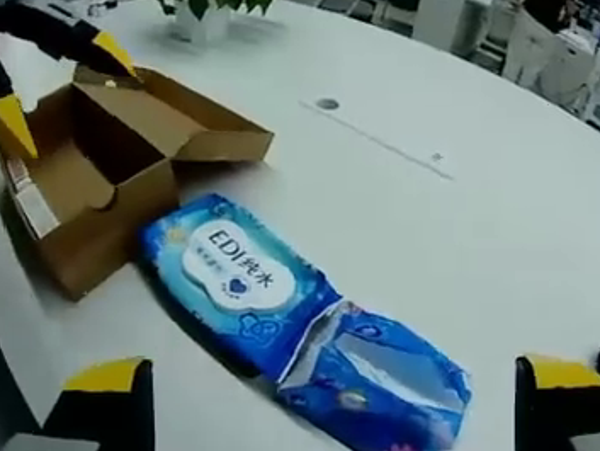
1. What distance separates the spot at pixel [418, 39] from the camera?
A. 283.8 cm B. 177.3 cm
A.
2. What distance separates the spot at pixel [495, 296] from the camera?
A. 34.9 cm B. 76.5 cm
A.
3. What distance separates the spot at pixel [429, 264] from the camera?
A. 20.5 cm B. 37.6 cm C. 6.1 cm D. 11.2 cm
B.
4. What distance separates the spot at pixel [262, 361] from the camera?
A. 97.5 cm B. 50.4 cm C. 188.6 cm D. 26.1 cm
D.
